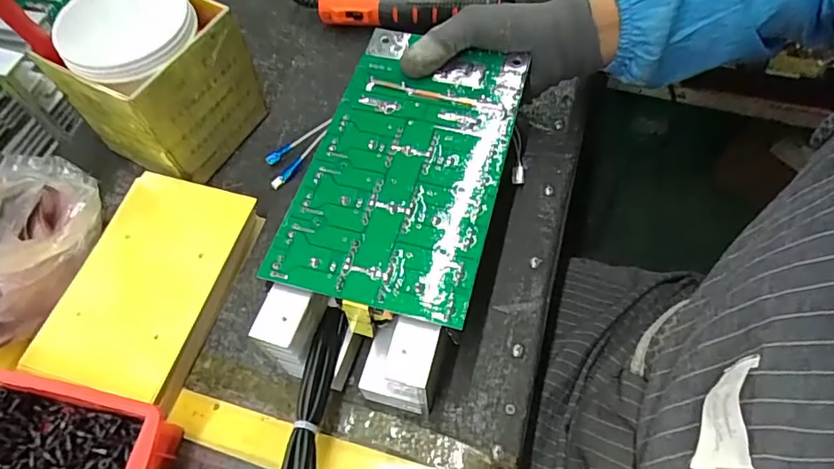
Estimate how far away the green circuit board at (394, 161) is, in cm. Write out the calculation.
Opposite edges: (417, 35), (348, 299)
Actual size ≈ 18.0 cm
Size in pixels = √((417 - 348)² + (299 - 35)²) = 273 px
Focal length ≈ 520 px
Distance from the camera = focal length · actual size / size in pixels = 520 · 18.0 / 273 = 34.3 cm
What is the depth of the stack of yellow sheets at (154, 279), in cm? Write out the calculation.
Opposite edges: (196, 183), (94, 387)
Actual size ≈ 16.7 cm
Size in pixels = √((196 - 94)² + (387 - 183)²) = 228 px
Distance from the camera = focal length · actual size / size in pixels = 520 · 16.7 / 228 = 38.1 cm
